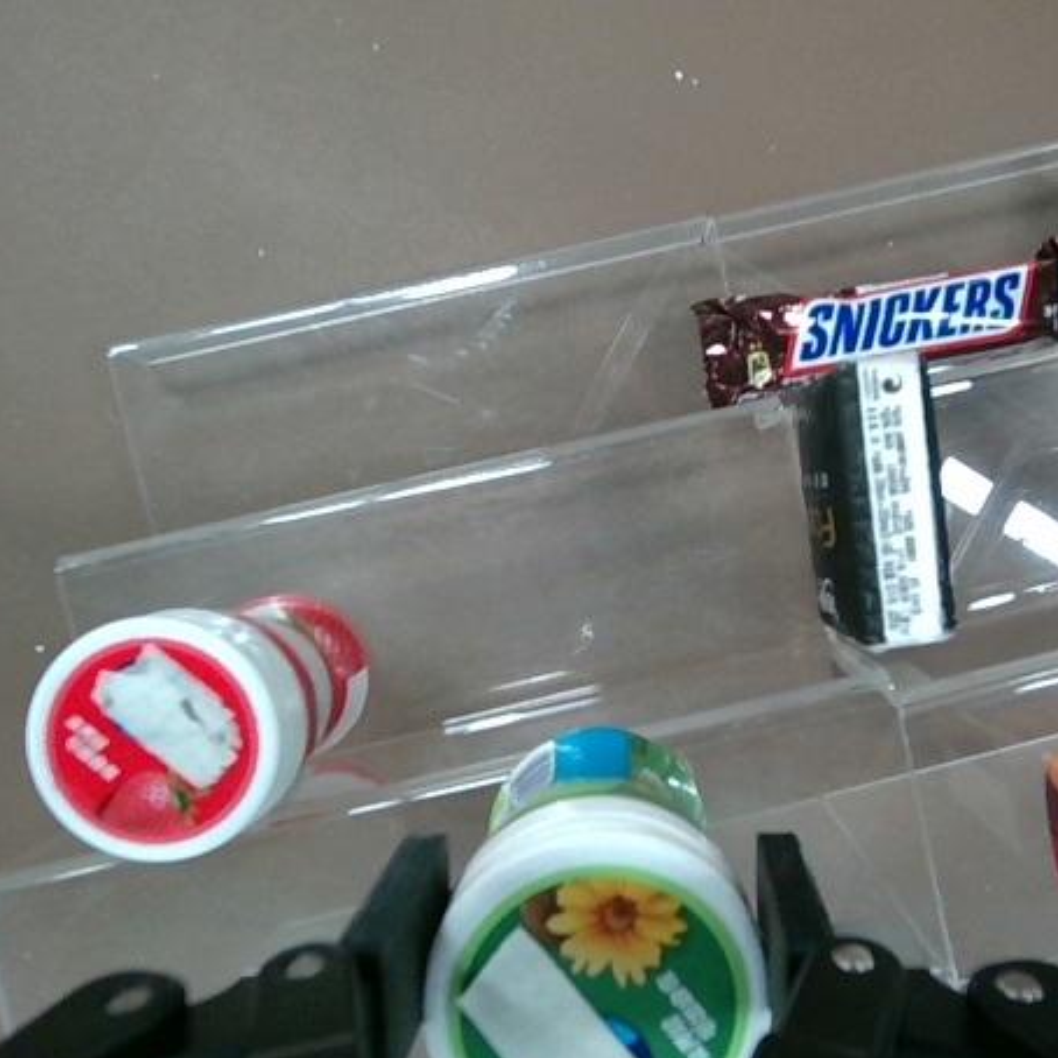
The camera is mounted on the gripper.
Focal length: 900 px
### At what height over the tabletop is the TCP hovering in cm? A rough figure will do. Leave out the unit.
21

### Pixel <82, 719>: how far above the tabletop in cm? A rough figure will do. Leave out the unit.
17

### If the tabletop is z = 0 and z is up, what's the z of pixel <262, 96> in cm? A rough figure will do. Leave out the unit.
0

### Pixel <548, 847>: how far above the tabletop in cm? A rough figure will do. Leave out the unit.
23

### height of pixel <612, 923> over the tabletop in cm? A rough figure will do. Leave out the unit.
23

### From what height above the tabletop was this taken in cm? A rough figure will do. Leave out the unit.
37

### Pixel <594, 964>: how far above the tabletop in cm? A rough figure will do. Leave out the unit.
23

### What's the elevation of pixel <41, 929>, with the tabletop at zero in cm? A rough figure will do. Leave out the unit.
6

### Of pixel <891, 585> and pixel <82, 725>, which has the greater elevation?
pixel <82, 725>

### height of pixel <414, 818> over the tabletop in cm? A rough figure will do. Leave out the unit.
5

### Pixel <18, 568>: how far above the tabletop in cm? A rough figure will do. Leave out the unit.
0

